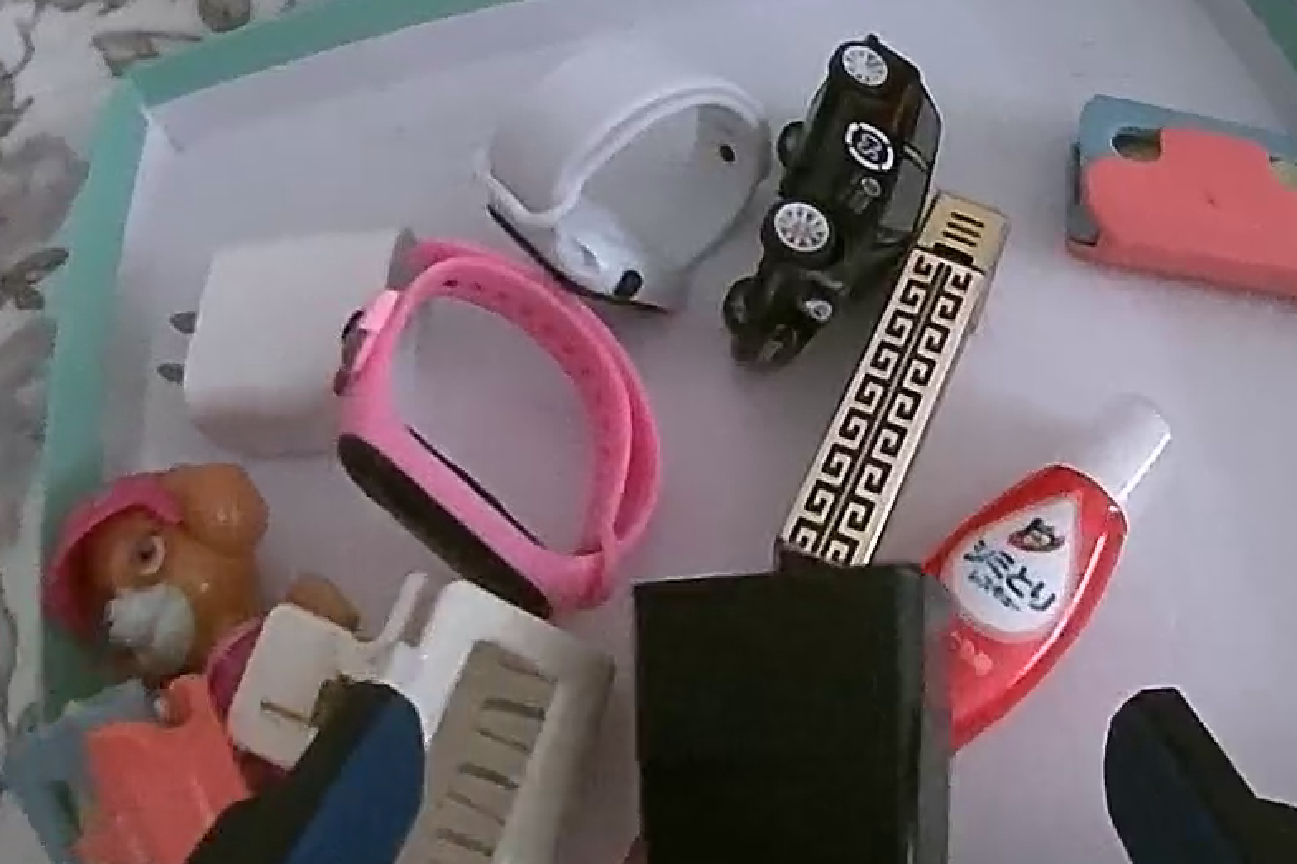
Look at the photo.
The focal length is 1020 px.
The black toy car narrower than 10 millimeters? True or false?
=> false
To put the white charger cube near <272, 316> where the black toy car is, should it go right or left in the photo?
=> right
